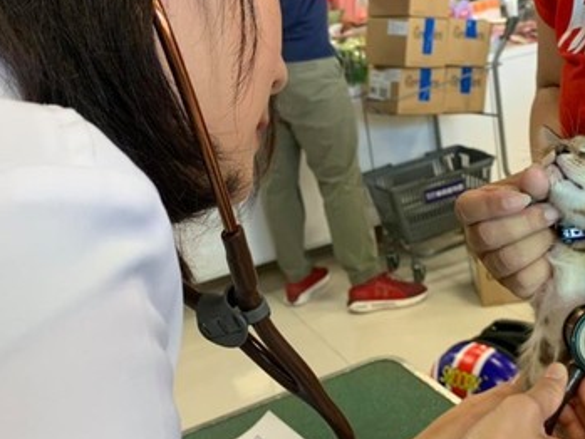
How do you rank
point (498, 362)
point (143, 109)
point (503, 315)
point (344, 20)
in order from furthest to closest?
point (344, 20) → point (503, 315) → point (498, 362) → point (143, 109)

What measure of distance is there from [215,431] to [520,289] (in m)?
0.58

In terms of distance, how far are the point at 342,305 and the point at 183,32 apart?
8.03ft

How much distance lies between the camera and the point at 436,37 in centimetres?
284

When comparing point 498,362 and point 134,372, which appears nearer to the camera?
point 134,372

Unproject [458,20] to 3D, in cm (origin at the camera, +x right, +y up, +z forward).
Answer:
(61, 73, 291)

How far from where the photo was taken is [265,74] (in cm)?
60

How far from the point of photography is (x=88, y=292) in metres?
0.37

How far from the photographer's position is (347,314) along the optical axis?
9.39 feet

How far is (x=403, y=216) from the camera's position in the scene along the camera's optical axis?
291 cm

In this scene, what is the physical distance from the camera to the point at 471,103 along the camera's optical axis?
3.05 m

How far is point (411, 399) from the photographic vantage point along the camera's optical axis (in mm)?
1190

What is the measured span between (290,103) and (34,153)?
237 cm

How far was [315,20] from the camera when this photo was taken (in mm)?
2654

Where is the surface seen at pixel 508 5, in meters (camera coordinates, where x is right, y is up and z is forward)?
(0.97, 0.96, 3.56)

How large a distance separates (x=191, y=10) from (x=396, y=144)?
107 inches

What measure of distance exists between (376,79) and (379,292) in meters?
0.78

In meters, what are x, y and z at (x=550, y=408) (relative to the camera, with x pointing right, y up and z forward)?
(0.22, -0.16, 0.69)

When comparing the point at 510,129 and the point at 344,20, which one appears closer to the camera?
the point at 510,129

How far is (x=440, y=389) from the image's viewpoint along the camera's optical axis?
3.94ft

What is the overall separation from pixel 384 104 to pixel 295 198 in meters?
0.48

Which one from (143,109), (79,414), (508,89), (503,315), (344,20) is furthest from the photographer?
(344,20)

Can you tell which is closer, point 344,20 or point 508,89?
point 508,89
